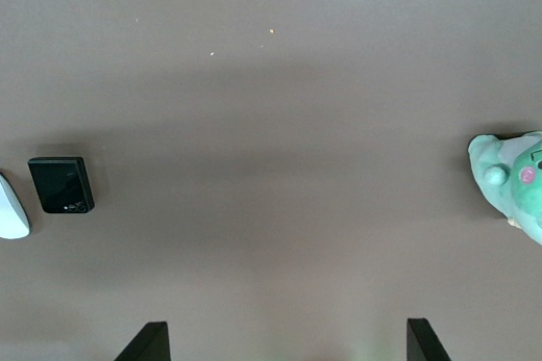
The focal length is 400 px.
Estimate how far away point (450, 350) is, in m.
0.664
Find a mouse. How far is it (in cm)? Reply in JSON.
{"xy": [2, 205], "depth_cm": 57.8}
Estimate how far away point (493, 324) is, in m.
0.639
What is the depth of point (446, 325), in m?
0.645
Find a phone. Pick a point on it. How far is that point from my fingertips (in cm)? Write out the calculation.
Where the fingertips would meet: at (288, 327), depth: about 16.4 cm
Phone: at (63, 185), depth: about 56.4 cm
Ahead = object depth - fingertip depth = 56.4 - 16.4 = 40.0 cm
Right of the fingertips: about -34.5 cm
Down from the fingertips: about -5.3 cm
Straight-line distance = sqrt(ahead^2 + right^2 + down^2) = sqrt(40.0^2 + (-34.5)^2 + (-5.3)^2) = 53.1 cm
